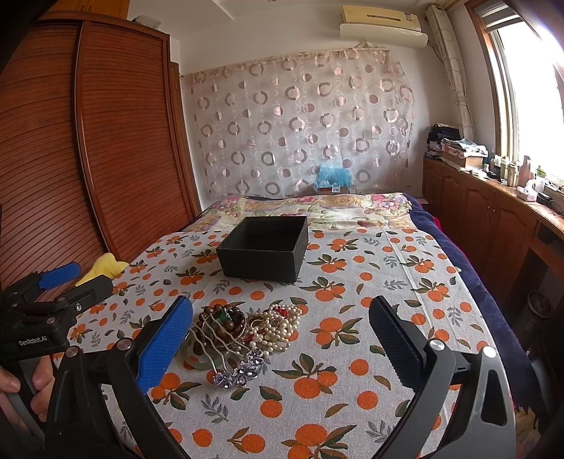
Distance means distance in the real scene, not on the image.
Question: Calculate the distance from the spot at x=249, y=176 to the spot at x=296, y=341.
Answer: around 215.0 centimeters

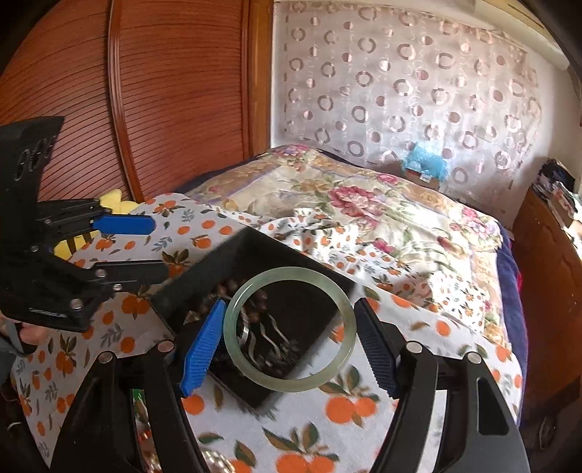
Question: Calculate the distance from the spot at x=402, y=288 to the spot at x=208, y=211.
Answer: around 51.7 centimeters

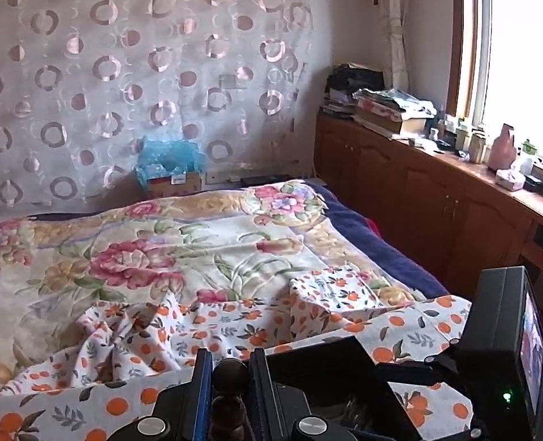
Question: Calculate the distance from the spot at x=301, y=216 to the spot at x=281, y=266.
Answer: around 36.7 centimeters

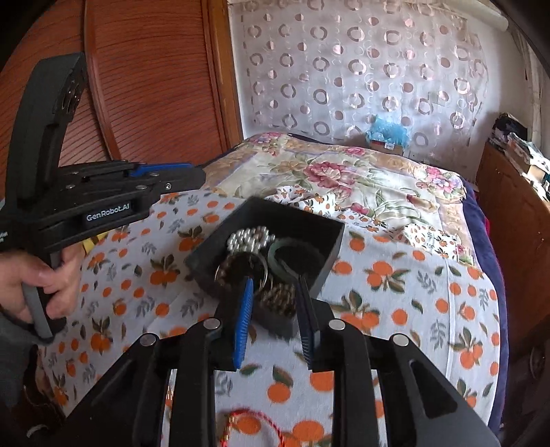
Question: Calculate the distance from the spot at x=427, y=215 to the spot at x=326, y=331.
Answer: around 89.4 centimeters

